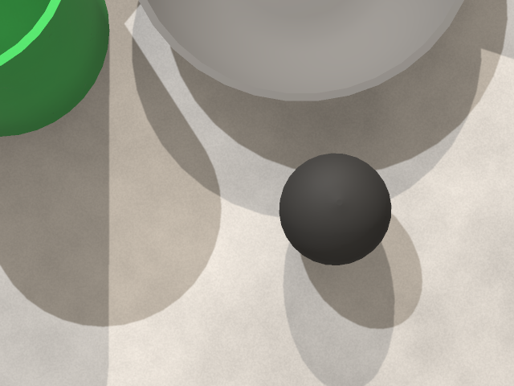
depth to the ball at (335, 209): 15 inches
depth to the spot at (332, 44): 17 inches
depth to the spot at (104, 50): 17 inches
